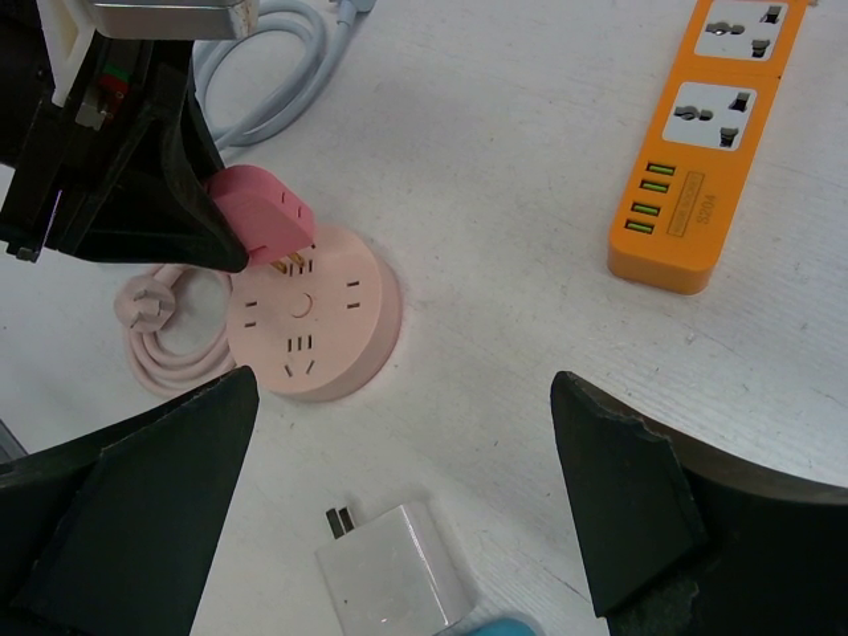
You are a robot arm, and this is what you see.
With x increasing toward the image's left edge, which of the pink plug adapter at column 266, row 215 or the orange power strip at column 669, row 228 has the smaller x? the orange power strip
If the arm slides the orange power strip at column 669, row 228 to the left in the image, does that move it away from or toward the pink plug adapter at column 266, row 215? toward
